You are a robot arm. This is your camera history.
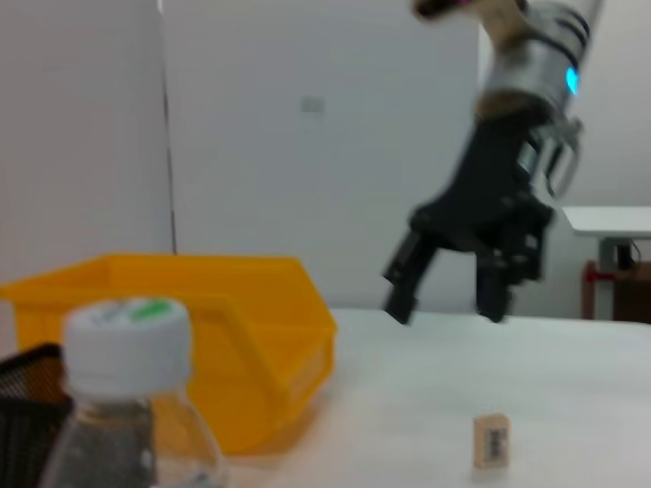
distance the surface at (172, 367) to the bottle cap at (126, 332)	1.5 cm.
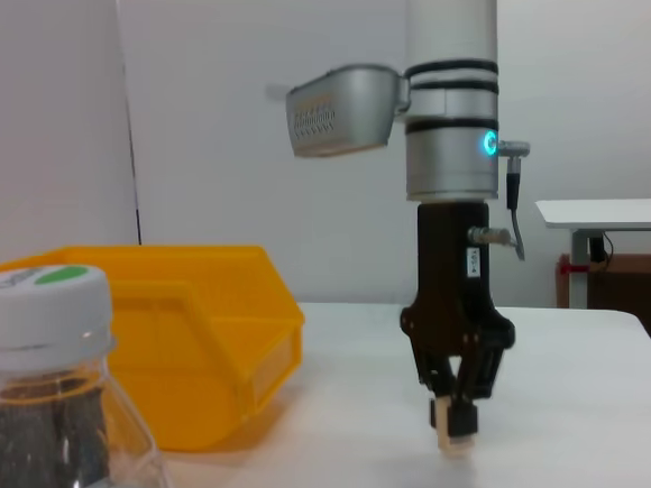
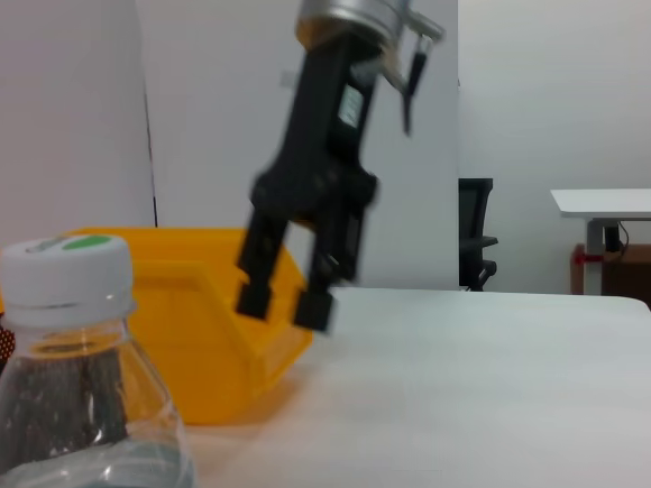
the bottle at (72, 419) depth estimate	16.4 cm.
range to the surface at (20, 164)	66.2 cm.
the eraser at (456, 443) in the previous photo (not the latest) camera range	41.8 cm.
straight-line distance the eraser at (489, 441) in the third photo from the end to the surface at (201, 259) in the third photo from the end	27.6 cm.
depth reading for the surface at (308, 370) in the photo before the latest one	60.0 cm.
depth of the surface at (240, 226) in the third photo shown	88.5 cm.
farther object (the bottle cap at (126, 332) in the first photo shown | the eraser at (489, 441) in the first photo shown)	The eraser.
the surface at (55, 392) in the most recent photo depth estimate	16.5 cm.
